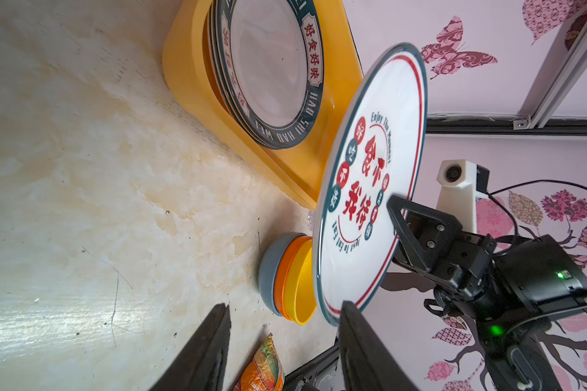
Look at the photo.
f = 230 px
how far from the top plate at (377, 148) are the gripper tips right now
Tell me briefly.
Close to 5.9 inches.
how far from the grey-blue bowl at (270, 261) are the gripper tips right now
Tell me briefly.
Close to 9.3 inches.
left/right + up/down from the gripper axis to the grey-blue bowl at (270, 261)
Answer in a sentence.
Move the gripper 0.5 inches to the left and 5.8 inches down.
